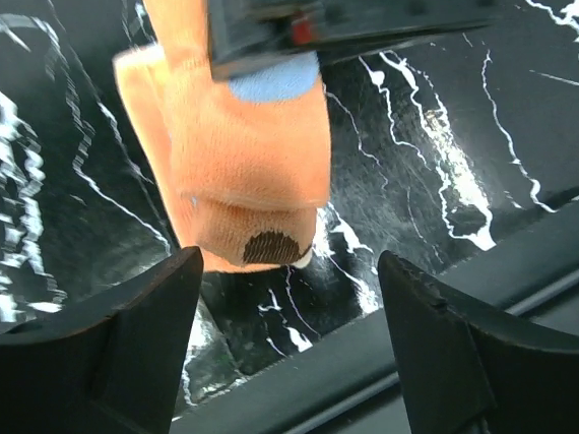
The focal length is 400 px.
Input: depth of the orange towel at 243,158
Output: 13.7 cm
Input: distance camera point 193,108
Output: 13.6 cm
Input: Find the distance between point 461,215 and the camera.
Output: 19.7 cm
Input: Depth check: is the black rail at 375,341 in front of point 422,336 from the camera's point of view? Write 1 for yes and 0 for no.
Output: 0
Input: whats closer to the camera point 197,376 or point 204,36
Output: point 204,36
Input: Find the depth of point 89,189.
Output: 19.3 cm
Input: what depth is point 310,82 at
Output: 13.9 cm
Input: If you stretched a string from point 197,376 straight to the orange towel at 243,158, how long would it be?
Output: 11.8 cm
